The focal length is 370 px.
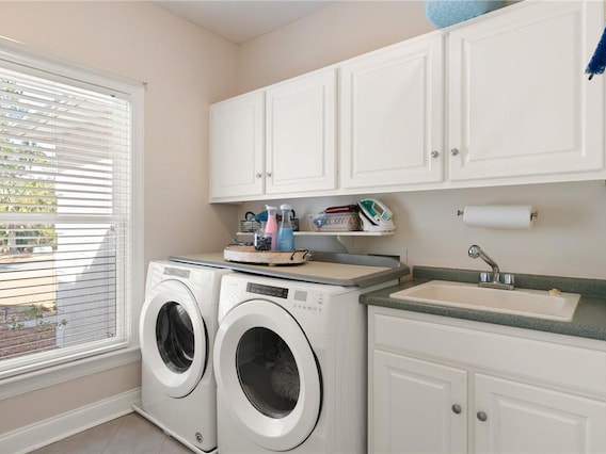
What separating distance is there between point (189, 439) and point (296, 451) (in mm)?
713

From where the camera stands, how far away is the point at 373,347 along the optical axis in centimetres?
160

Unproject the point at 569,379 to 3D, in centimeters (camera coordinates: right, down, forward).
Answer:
(83, 48, 120)

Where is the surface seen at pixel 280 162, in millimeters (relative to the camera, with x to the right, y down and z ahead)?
(-143, -396, 2293)

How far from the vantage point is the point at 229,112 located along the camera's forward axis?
256 cm

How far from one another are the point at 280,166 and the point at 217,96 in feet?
3.12

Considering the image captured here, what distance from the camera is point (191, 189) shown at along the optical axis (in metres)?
2.63

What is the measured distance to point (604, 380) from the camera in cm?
115

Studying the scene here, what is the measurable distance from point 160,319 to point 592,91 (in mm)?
2297

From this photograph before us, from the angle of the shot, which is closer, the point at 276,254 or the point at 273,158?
the point at 276,254

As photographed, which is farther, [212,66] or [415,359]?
[212,66]

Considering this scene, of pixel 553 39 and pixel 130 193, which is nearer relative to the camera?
pixel 553 39

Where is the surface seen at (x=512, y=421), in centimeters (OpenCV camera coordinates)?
(70, 66, 129)

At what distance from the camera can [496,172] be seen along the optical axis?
1578 millimetres

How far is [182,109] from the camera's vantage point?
2.56m

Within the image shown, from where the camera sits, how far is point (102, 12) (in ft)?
7.05

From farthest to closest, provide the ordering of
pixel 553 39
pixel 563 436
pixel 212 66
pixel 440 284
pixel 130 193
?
pixel 212 66 → pixel 130 193 → pixel 440 284 → pixel 553 39 → pixel 563 436

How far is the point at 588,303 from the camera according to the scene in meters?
1.52

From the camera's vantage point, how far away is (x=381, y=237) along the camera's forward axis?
2258mm

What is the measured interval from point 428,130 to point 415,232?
615 mm

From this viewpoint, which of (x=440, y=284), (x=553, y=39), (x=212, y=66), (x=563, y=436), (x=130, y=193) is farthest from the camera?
(x=212, y=66)

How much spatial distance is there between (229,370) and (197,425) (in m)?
0.41

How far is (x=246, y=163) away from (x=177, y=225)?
646mm
